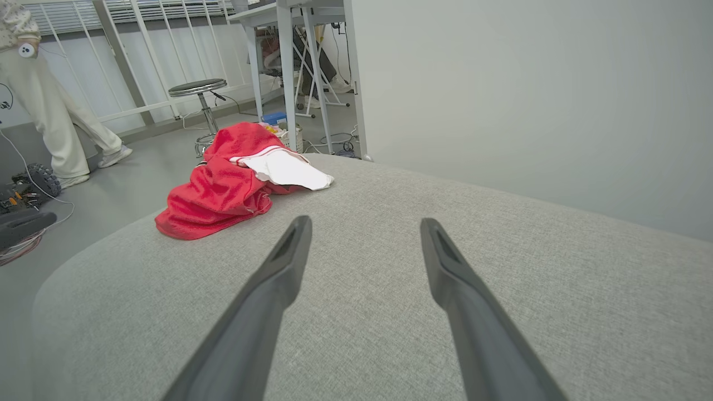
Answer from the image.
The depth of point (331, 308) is 22.4 centimetres.
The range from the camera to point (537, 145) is 50.8 centimetres.
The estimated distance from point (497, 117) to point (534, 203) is 27.5 centimetres.
